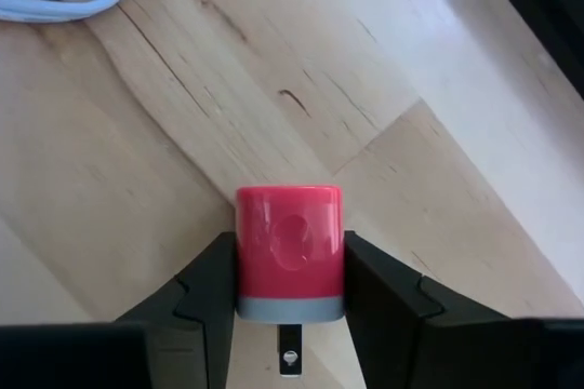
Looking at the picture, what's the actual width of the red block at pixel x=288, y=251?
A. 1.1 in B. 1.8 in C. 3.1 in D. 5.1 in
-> A. 1.1 in
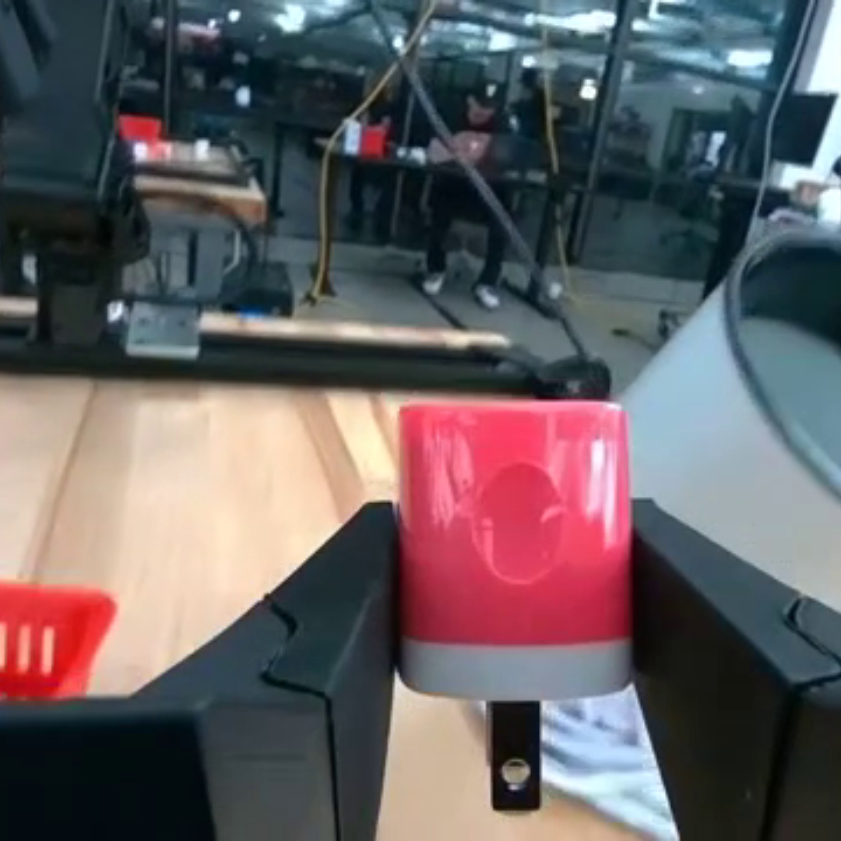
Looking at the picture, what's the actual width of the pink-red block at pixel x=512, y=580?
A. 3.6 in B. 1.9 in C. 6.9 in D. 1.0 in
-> D. 1.0 in
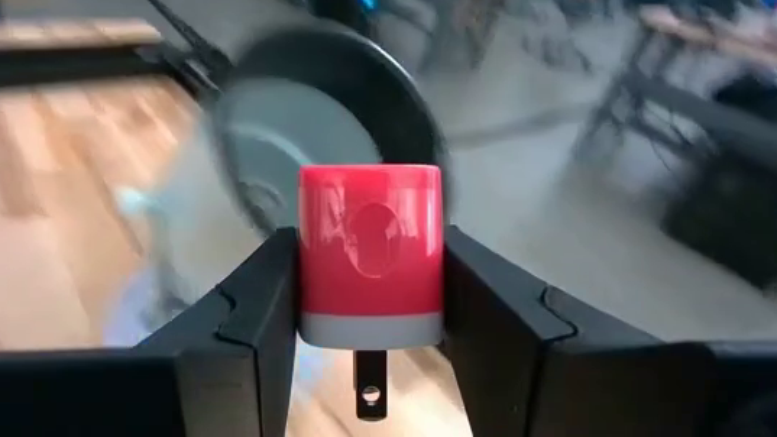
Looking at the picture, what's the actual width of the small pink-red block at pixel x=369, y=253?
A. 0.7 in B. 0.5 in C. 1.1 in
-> C. 1.1 in
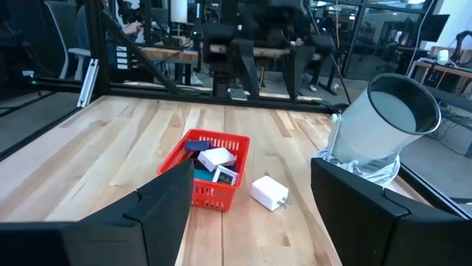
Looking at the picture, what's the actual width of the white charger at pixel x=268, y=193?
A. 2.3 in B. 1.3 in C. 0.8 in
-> A. 2.3 in
